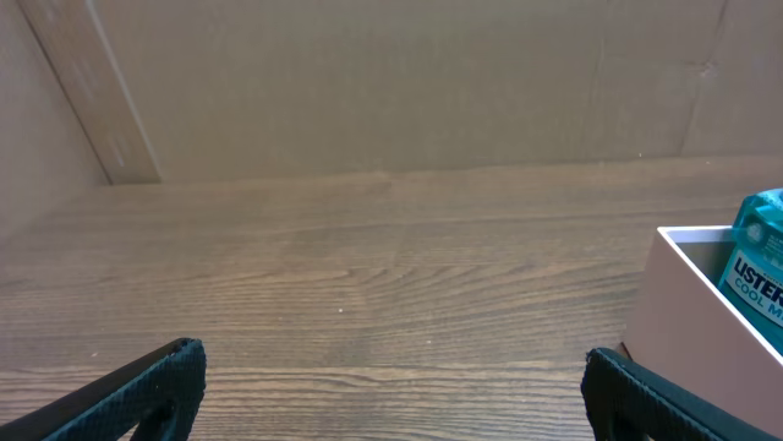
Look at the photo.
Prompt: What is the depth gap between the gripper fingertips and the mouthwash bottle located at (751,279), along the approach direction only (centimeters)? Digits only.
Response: 11.5

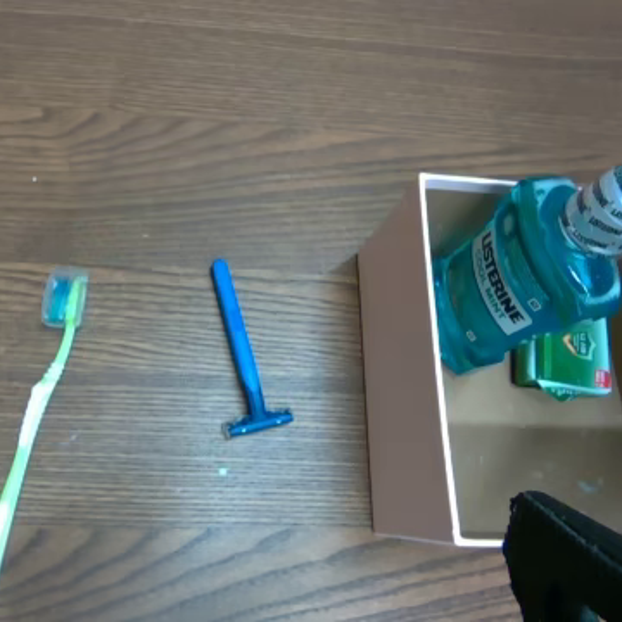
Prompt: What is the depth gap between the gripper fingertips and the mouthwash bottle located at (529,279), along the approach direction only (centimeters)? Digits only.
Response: 16.6

